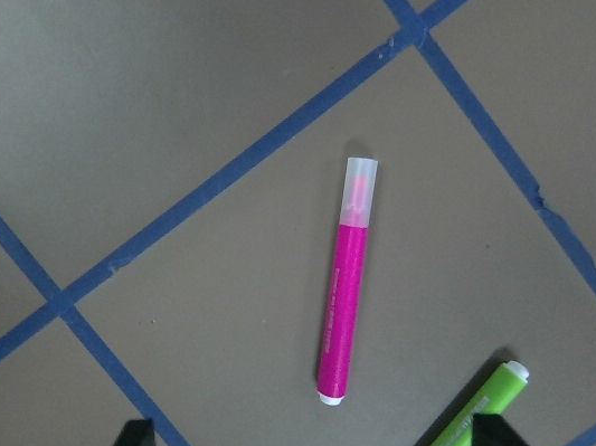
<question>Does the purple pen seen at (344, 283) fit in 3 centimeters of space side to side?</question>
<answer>Yes.</answer>
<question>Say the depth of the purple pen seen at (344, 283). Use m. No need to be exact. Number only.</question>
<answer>0.26</answer>
